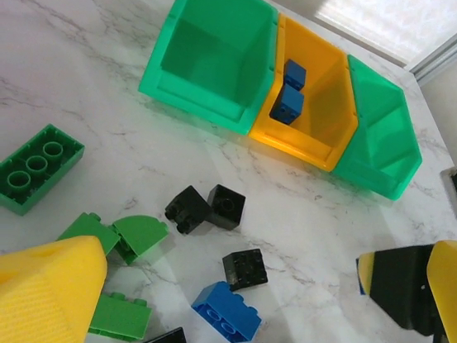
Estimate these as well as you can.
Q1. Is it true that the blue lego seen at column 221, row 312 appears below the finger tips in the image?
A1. Yes

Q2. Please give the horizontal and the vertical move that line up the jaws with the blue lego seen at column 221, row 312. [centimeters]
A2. Left: 3.4 centimeters, then down: 15.3 centimeters

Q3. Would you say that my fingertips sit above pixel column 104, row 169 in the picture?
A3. No

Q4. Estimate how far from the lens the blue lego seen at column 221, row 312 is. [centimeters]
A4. ~24.6 centimeters

